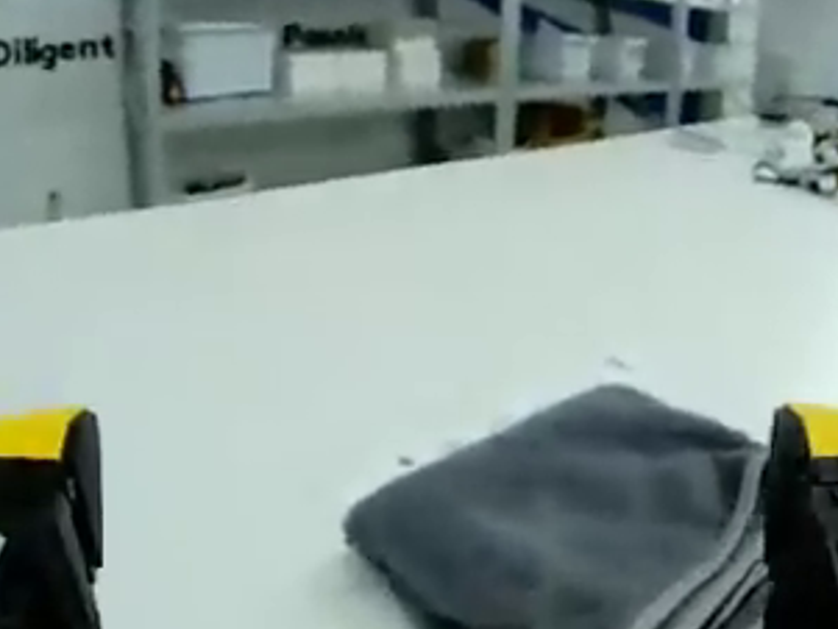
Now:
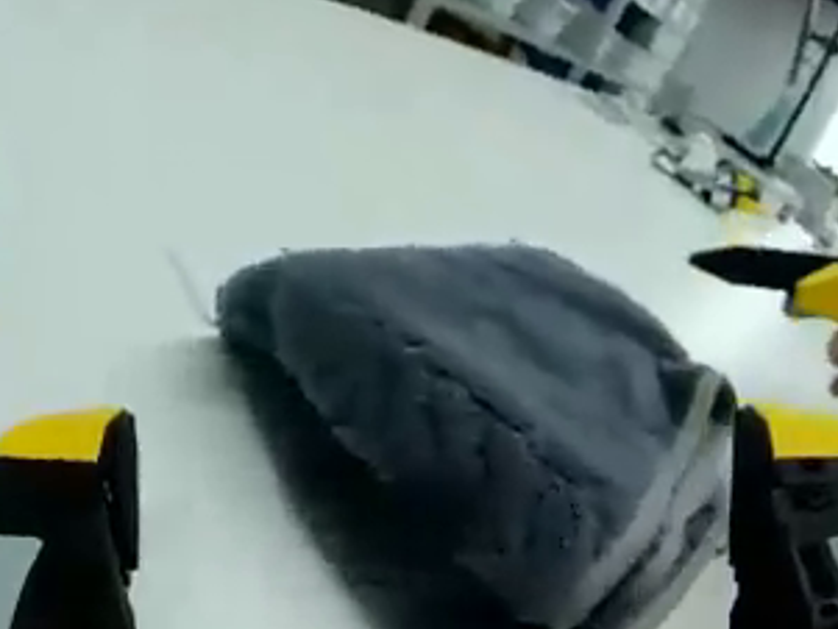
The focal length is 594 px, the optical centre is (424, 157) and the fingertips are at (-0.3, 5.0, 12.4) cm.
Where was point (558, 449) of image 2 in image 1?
[572, 591]
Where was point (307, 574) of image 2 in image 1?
out of view
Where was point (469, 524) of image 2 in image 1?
out of view
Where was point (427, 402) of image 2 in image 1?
[482, 577]
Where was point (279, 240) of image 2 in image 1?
[400, 446]
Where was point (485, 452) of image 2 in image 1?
[523, 604]
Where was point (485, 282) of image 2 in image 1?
[546, 451]
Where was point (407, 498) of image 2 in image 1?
out of view
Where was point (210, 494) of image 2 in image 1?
out of view
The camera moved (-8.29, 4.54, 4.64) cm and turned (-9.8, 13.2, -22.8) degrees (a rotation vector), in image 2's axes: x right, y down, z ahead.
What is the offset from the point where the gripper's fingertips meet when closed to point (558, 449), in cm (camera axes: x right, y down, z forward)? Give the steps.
In image 1: (572, 591)
Lens distortion: too large to triangulate
Depth ≈ 13.8 cm
Right of the camera ≈ 3.5 cm
Down from the camera ≈ 7.6 cm
From the fingertips = (right, down, depth) - fingertips = (3.5, 7.6, 13.8) - (-0.3, 5.0, 12.4) = (3.8, 2.6, 1.4) cm
Between the fingers? no
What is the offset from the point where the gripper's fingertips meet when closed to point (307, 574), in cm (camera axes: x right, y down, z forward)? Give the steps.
In image 1: out of view, so can't triangulate
Depth ≈ 14.3 cm
Right of the camera ≈ -3.5 cm
Down from the camera ≈ 12.5 cm
From the fingertips = (right, down, depth) - fingertips = (-3.5, 12.5, 14.3) - (-0.3, 5.0, 12.4) = (-3.2, 7.5, 1.9) cm
Between the fingers? no
